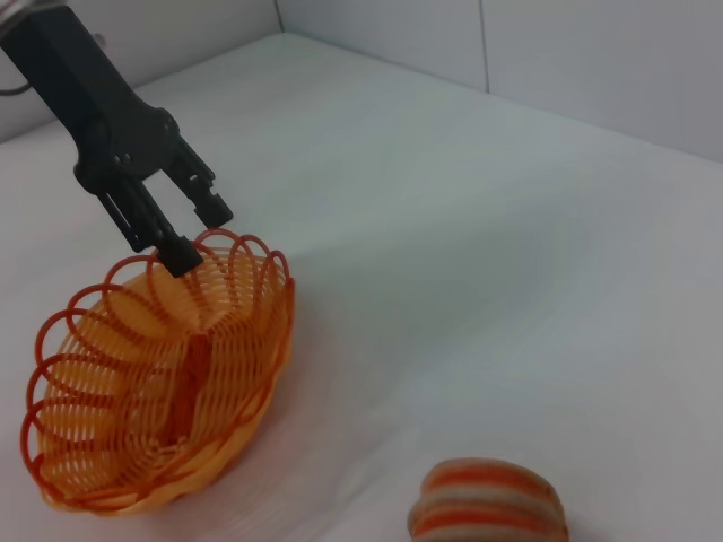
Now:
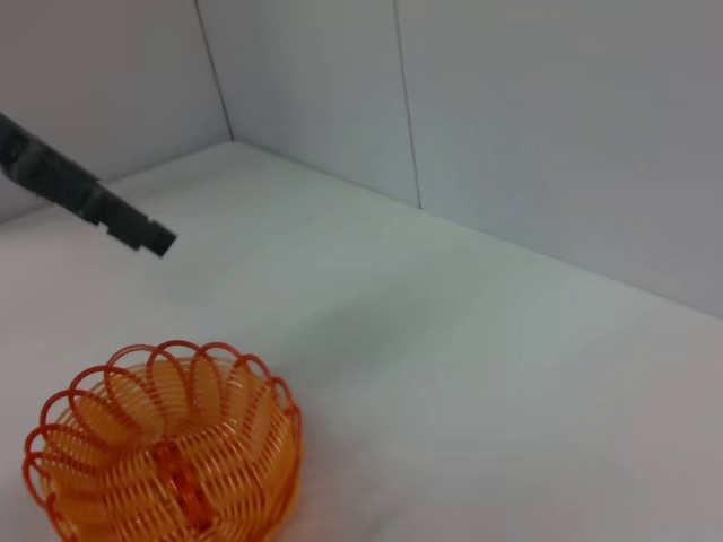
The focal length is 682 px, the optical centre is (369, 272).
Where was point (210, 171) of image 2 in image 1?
[258, 63]
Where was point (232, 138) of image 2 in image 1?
[282, 29]
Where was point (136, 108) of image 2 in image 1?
out of view
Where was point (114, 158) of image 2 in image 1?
[159, 49]
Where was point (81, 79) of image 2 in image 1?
out of view
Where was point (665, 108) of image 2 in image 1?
out of view
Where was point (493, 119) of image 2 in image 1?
out of view
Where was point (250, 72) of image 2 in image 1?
out of view
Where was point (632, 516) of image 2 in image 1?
out of view
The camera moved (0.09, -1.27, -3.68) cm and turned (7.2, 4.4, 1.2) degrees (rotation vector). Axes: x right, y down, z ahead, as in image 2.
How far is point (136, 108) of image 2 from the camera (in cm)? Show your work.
Same point in image 1: out of view, so can't triangulate
Depth ≈ 85.4 cm
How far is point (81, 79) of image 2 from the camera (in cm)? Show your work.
Same point in image 1: out of view, so can't triangulate
Depth ≈ 80.5 cm
